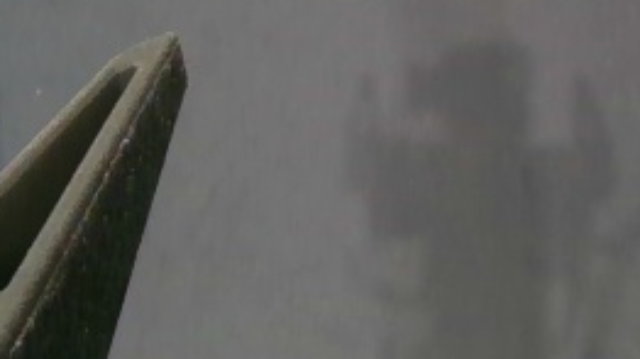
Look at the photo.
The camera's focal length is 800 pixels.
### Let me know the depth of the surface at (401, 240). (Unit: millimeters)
Estimated at 414 millimeters.

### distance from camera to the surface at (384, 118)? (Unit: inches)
Its depth is about 15.9 inches.

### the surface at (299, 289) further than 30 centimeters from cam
yes

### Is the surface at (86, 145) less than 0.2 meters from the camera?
yes

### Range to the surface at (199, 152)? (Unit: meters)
Approximately 0.427 meters.

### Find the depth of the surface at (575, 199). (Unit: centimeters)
It's roughly 39.3 centimeters from the lens.

